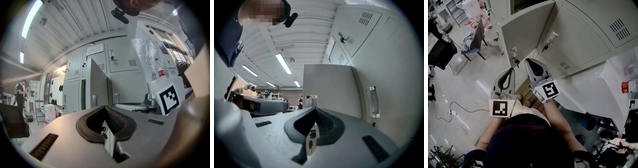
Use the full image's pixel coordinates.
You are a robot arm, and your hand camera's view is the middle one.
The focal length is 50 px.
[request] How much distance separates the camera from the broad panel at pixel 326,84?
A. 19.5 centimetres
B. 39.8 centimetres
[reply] A
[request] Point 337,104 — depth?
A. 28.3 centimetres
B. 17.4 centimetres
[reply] B
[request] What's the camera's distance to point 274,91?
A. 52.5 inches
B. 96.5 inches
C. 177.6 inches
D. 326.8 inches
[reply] C
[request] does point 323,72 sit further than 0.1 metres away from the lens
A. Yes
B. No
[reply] A
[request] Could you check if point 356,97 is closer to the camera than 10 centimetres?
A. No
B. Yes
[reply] A
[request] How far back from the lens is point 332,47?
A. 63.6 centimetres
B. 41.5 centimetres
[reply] B
